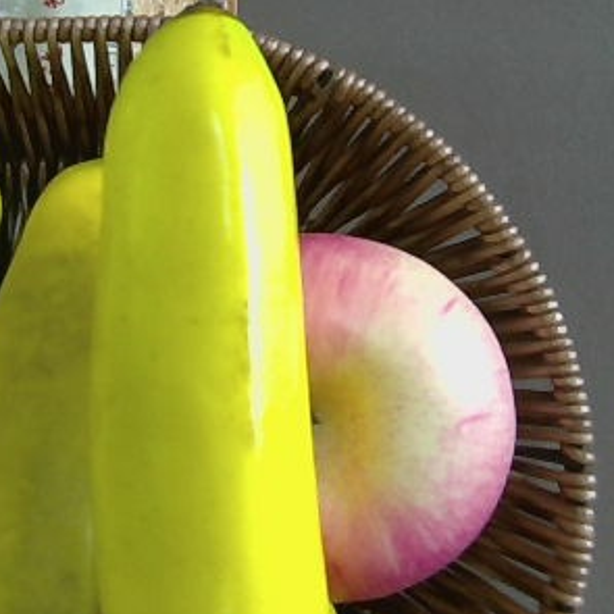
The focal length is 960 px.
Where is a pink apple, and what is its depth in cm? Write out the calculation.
Pixel: (411, 375)
Endpoints: (400, 251), (426, 575)
Apparent span = sqrt((426 - 400)**2 + (575 - 251)**2) = 325 px
True span ~ 6.7 cm
Depth = focal length * true span / apparent span = 960 * 6.7 / 325 = 19.8 cm
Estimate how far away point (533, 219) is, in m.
0.27
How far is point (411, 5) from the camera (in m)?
0.28
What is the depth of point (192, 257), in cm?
17.0
